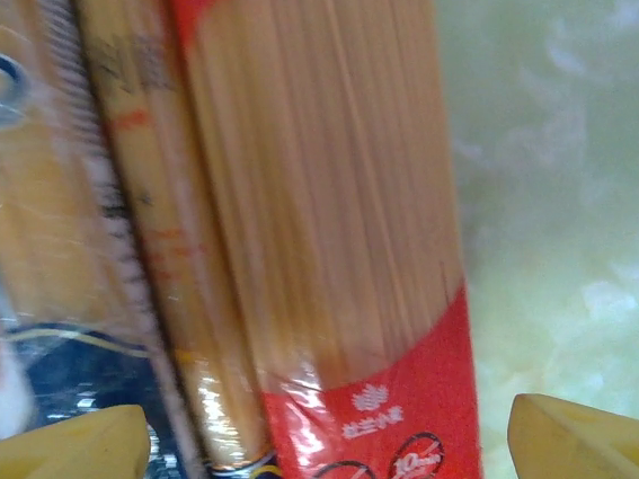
- How far is the surface at 334,67 to the red-ended spaghetti bag seen at 339,260? A rough figure will do. Don't use digits.
- Five centimetres
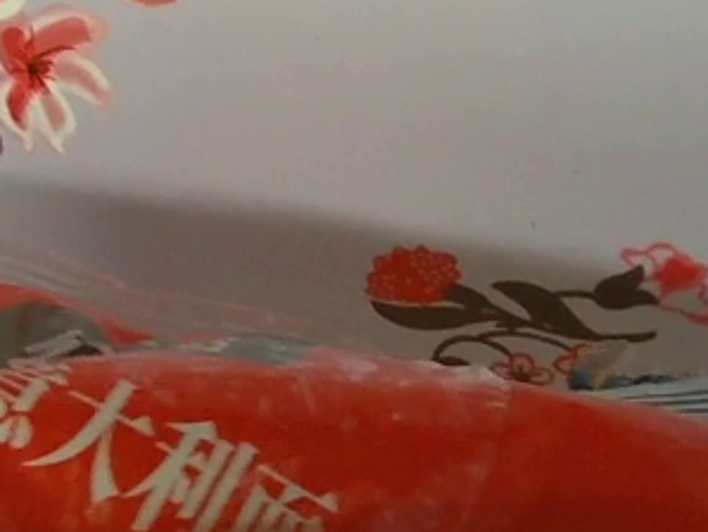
- How far is the wide red bag seen at 177,452 to the surface at 96,153? A rough figure will do. Don't use digits.
- Twenty-four centimetres
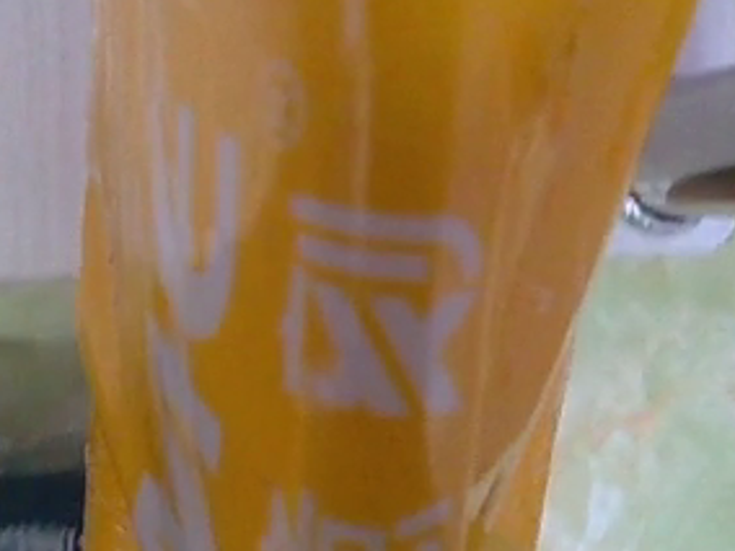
- How far is the surface at 666,192 to the surface at 399,288? A rough figure will do. Don't use digits.
- Fourteen centimetres
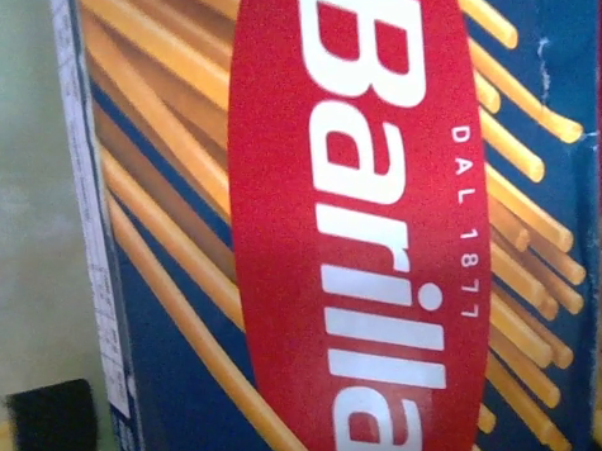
- How far is the dark-blue box seen at 342,196 to the surface at 90,400? A rough figure will do. Don't use digits.
- Seven centimetres
